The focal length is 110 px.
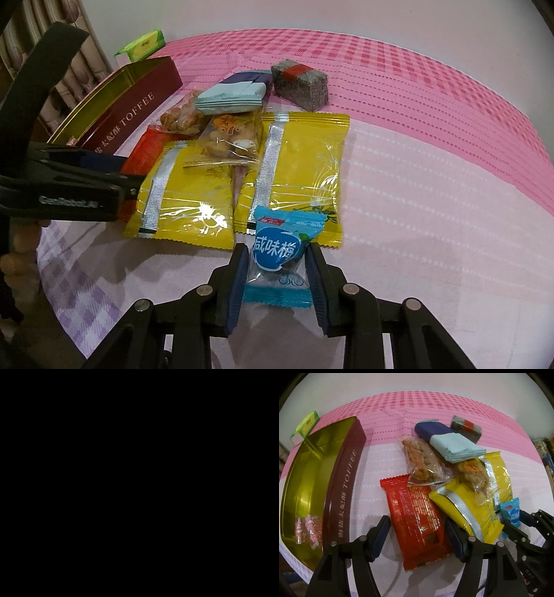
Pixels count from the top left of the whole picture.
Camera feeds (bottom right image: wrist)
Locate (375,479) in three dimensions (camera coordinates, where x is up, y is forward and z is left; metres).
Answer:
(0.014, 0.139, 0.057)

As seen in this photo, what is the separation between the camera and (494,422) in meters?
0.221

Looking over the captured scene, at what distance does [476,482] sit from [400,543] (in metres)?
0.111

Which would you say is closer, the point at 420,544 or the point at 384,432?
the point at 420,544

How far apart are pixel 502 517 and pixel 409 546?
14.2cm

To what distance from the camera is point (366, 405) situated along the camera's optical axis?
21.9 centimetres

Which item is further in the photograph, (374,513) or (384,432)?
(384,432)

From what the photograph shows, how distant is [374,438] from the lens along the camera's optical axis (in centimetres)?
16.6

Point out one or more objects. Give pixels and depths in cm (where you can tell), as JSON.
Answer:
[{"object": "toffee tin", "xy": [318, 483]}, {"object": "red packet", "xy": [416, 517], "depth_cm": 10.8}]

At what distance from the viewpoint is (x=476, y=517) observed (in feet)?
0.336

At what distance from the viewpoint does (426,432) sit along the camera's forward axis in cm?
14.0

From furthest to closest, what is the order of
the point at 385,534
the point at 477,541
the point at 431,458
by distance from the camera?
the point at 431,458, the point at 385,534, the point at 477,541

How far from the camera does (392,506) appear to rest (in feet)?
0.368

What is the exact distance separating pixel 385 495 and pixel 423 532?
6.7 cm

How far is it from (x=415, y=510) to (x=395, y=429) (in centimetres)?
15.7

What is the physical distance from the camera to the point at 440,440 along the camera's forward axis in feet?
0.389

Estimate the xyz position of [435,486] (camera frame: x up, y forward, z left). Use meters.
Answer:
(0.004, 0.121, -0.021)

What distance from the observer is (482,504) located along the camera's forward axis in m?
0.110
